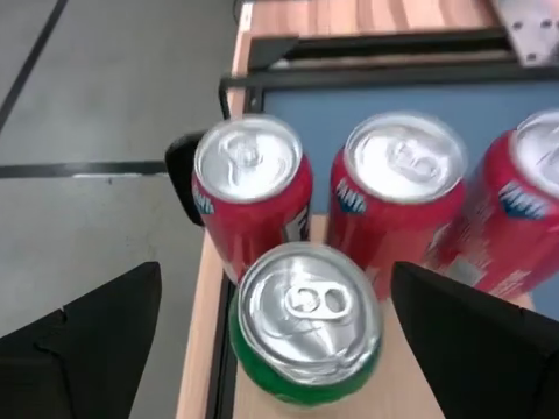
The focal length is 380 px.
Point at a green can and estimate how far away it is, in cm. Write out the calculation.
Pixel: (305, 321)
Opposite edges: (230, 324), (381, 324)
Apparent span = 381 - 230 = 151 px
Physical span: about 5.6 cm
Depth = focal length * physical span / apparent span = 380 * 5.6 / 151 = 14.1 cm
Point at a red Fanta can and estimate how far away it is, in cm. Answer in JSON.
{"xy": [533, 219], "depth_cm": 16.6}
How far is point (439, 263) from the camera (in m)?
0.246
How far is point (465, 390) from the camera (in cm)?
7.7
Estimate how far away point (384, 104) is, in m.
0.423
